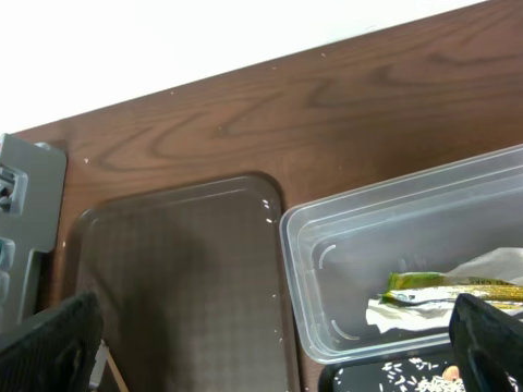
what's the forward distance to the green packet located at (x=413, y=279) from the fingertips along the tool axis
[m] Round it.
approx. 0.20 m
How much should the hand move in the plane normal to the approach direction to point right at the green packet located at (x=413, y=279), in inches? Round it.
right 5 in, then down 6 in
